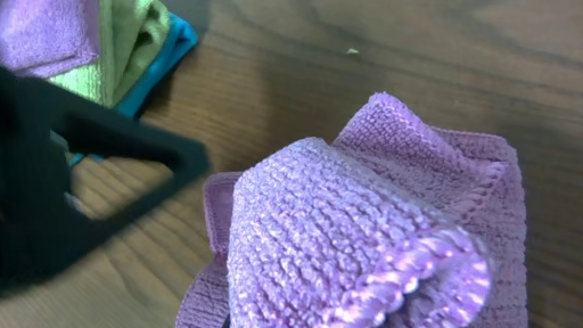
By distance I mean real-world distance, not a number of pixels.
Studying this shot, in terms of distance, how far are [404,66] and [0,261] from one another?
8.69 inches

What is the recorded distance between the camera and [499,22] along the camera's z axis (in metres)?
0.222

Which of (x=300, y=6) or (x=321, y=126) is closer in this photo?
(x=321, y=126)

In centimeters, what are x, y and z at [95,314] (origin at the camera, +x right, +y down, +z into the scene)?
(-13.6, 10.5, 24.2)

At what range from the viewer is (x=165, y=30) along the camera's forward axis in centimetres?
29.0

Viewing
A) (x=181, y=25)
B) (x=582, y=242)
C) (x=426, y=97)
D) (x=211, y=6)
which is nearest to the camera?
(x=582, y=242)

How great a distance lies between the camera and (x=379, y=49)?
0.245m

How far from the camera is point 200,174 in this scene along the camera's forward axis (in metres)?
0.156

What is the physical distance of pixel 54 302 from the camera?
26.0 centimetres

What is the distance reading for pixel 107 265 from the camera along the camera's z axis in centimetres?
25.5

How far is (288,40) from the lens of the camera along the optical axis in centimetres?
27.8

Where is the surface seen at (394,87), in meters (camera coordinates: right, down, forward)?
(0.062, -0.046, 0.229)

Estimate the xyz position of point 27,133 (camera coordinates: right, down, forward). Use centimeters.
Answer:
(-7.9, -0.9, 10.5)

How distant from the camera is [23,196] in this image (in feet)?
0.321

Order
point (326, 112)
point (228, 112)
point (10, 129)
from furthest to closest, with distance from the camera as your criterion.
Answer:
point (228, 112)
point (326, 112)
point (10, 129)

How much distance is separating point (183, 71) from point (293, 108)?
117 mm

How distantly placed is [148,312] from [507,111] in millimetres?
239

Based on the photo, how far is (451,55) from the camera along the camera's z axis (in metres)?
0.225

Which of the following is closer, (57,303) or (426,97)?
(426,97)

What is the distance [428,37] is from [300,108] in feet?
0.294

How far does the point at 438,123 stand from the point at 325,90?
7.5 centimetres

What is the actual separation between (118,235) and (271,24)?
220 millimetres

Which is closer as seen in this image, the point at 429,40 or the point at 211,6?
the point at 429,40
